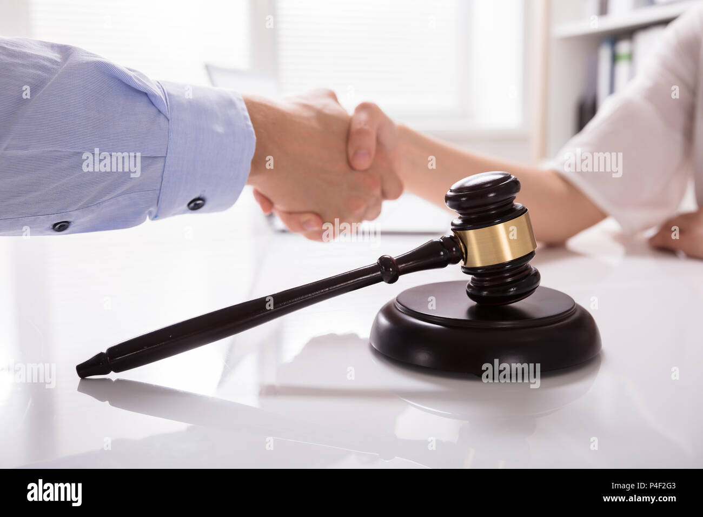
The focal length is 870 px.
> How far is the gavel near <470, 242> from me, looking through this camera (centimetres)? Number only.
44.9
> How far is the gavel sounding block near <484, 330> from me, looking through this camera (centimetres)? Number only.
41.1
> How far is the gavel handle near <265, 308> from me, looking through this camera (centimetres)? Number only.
42.5
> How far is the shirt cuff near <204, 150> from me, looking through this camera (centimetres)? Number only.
58.4
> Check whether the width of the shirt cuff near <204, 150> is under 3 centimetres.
Nope
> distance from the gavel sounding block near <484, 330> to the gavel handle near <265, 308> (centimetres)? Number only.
10.6
